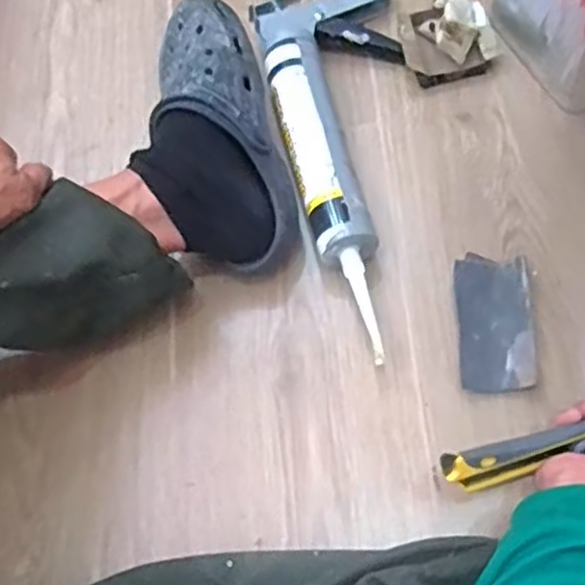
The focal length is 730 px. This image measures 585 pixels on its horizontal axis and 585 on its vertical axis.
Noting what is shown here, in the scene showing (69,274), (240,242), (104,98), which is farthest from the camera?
(104,98)

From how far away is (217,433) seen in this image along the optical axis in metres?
0.60

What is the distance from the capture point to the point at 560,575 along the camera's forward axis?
0.38 meters

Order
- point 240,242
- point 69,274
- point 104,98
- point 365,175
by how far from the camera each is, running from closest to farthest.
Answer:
1. point 69,274
2. point 240,242
3. point 365,175
4. point 104,98

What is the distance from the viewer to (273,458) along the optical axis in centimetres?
58.7

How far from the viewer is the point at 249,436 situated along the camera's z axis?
0.60 meters

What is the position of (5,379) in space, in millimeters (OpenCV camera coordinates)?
(-240, 74, 641)

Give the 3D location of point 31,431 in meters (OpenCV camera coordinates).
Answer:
(-0.211, 0.114, 0.617)

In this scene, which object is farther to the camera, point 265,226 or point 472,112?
point 472,112

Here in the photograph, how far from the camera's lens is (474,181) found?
2.192 feet

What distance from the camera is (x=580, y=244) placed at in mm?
634

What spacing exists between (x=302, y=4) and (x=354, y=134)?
0.15 metres

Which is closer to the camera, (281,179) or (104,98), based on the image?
(281,179)

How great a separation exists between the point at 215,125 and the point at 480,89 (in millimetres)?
281

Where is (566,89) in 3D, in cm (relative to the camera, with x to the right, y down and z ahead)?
(25.7, -19.1, 66.9)

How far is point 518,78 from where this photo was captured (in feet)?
2.33

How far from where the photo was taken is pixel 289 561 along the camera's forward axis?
1.682ft

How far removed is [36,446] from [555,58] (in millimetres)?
568

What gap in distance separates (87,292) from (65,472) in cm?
16.0

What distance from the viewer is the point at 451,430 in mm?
573

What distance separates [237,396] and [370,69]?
1.163 ft

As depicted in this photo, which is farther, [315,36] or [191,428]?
[315,36]

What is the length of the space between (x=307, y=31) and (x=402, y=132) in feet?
0.43
